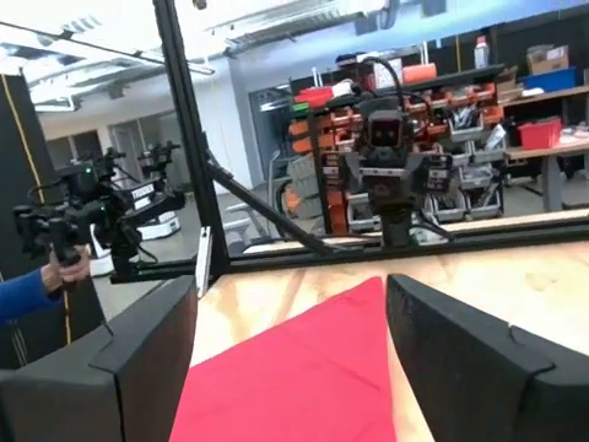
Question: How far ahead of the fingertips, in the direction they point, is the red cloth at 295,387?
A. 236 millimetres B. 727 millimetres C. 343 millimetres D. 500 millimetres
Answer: A

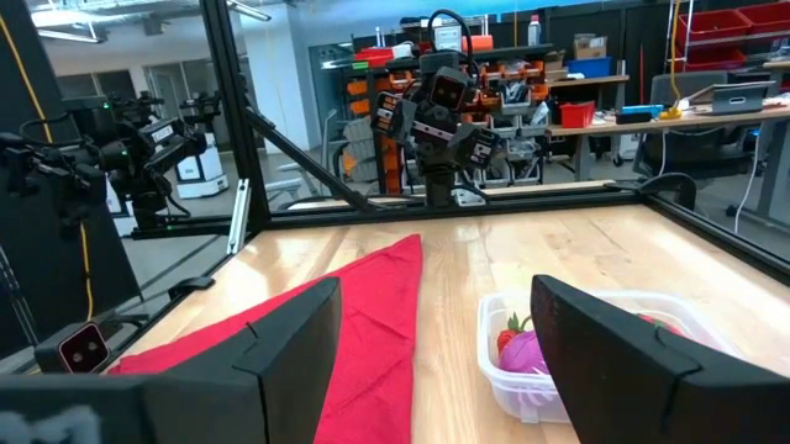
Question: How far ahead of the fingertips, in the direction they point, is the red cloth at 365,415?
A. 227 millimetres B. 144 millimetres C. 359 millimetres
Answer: B

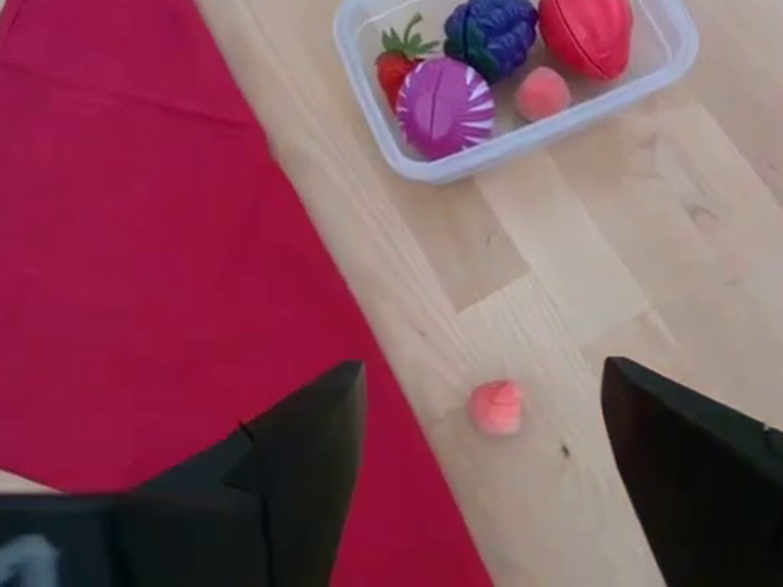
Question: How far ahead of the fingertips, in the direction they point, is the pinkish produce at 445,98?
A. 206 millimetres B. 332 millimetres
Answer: A

